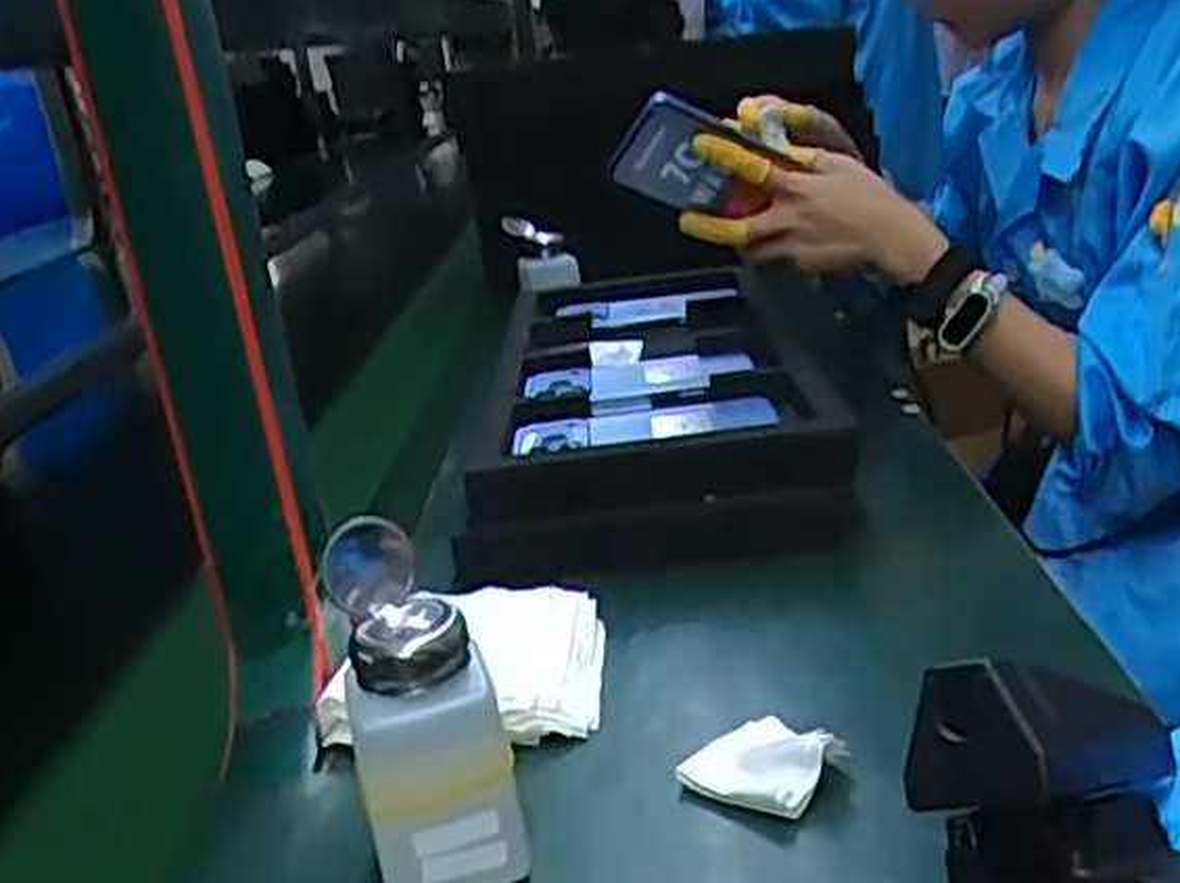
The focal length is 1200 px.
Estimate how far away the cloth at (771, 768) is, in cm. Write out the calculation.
Opposite edges: (676, 776), (846, 753)
Physical size ≈ 6.8 cm
Size in pixels = sqrt((846 - 676)^2 + (776 - 753)^2) = 172 px
Distance from the camera = focal length * physical size / size in pixels = 1200 * 6.8 / 172 = 47.4 cm
